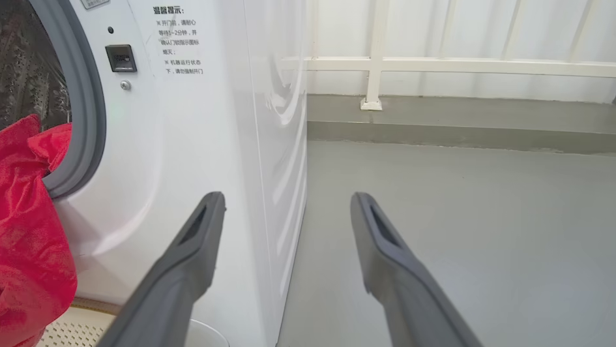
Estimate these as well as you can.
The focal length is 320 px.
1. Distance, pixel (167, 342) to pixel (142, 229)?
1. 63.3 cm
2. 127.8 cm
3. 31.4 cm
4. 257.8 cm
3. 31.4 cm
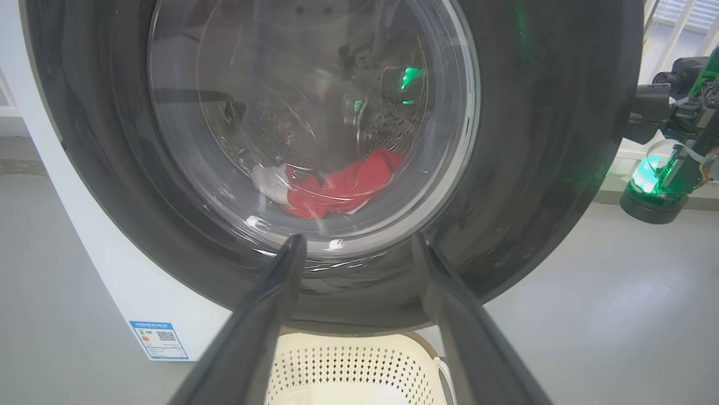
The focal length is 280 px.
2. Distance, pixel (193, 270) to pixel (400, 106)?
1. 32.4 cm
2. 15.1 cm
1. 32.4 cm
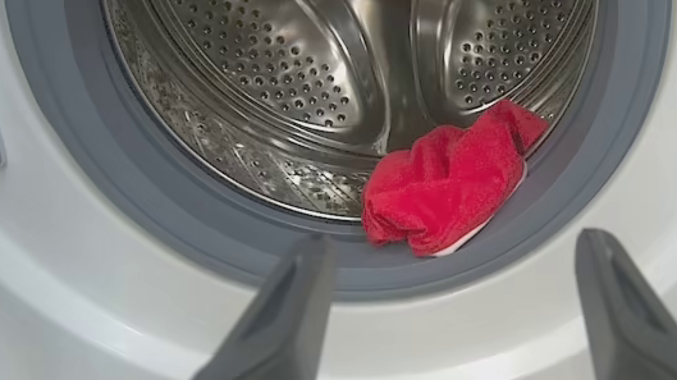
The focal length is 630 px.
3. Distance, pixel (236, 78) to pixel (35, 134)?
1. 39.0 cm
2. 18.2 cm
1. 39.0 cm
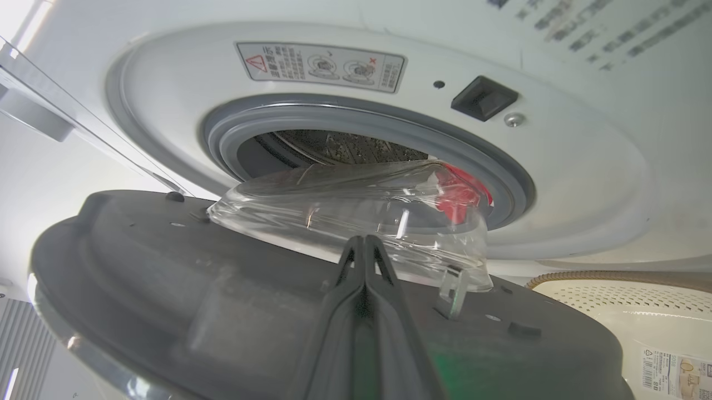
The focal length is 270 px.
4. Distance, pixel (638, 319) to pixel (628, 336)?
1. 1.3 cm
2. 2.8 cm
2. 2.8 cm
